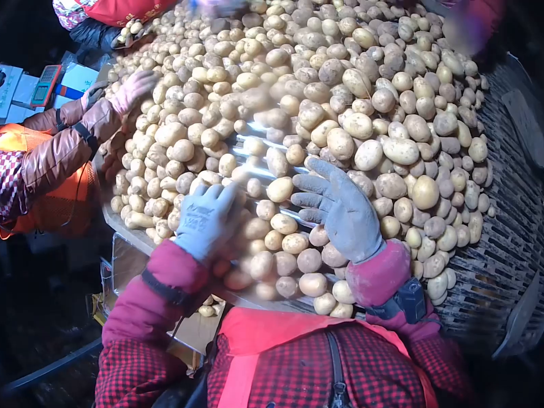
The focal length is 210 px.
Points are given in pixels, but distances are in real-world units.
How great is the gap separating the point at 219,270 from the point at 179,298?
0.14 m

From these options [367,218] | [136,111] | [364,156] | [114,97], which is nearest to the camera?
[367,218]

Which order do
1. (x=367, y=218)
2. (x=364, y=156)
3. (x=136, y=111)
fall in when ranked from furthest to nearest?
(x=136, y=111), (x=364, y=156), (x=367, y=218)

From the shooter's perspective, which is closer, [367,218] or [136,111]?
[367,218]

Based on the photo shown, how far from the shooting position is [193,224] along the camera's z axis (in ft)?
1.00

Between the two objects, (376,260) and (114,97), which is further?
(114,97)

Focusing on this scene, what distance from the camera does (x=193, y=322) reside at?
597 millimetres

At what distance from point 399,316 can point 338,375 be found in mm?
173

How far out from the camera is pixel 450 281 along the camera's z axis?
29.0 centimetres

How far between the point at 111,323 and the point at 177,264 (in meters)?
0.15

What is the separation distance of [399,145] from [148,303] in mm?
443

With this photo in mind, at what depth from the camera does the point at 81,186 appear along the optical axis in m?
0.43

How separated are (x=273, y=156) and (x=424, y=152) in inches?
10.54

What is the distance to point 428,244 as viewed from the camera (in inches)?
11.31

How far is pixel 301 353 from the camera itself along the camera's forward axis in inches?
6.34

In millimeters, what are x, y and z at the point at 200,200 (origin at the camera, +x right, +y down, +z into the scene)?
(-112, -5, 319)

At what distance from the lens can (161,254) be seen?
0.28 meters

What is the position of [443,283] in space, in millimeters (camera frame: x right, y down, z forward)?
(332, 150, 279)

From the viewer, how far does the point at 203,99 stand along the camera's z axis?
0.41 metres

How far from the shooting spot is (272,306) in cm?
37.8

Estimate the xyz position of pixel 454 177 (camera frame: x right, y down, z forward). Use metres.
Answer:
(0.317, -0.047, 0.258)

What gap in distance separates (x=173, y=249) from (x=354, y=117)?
0.34 metres

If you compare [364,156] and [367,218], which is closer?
[367,218]
